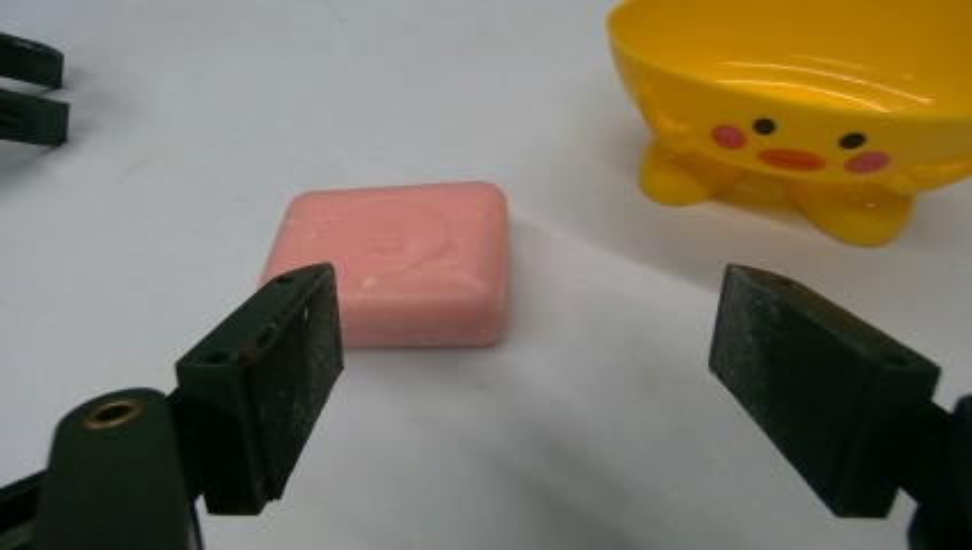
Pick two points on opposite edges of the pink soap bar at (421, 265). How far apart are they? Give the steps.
Real span ≈ 7.5 cm
Endpoints: (264, 271), (509, 262)
Span in pixels = √((509 - 264)² + (271 - 262)²) = 245 px
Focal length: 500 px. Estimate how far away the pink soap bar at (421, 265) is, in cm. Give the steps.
Depth = focal length · real span / span in pixels = 500 · 7.5 / 245 = 15.3 cm
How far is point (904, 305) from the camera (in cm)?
15.2
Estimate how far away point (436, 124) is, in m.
0.232
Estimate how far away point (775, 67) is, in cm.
18.2
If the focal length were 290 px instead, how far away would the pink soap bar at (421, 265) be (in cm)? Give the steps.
Depth = focal length · real span / span in pixels = 290 · 7.5 / 245 = 8.9 cm
